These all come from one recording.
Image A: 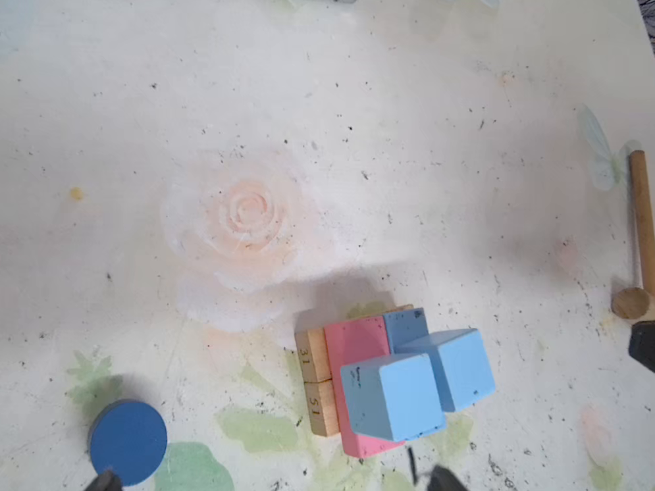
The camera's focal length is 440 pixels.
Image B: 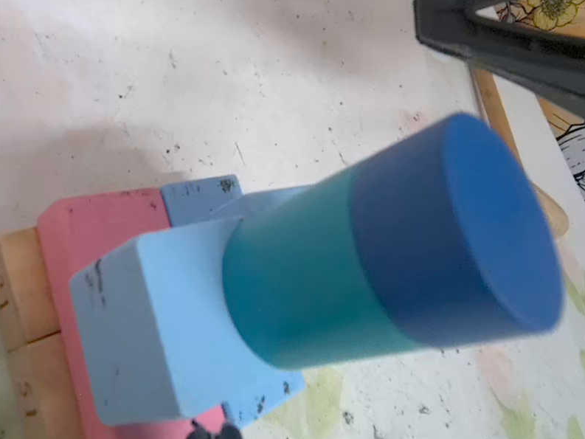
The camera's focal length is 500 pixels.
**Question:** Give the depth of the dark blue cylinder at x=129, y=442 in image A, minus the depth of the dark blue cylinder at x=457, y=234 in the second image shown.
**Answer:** 10.6 cm

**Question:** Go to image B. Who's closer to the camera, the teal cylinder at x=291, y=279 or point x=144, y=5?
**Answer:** the teal cylinder at x=291, y=279

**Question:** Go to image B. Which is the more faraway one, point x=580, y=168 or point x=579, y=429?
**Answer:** point x=580, y=168

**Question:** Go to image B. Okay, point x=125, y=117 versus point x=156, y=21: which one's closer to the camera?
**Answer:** point x=125, y=117

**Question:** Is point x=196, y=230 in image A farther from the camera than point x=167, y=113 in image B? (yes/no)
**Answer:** yes

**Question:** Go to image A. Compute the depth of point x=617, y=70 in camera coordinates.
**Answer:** ~52.5 cm

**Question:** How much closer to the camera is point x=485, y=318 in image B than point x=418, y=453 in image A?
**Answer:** 19.8 cm

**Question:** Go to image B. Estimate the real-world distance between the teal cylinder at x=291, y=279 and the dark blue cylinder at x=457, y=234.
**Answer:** ~2.8 cm

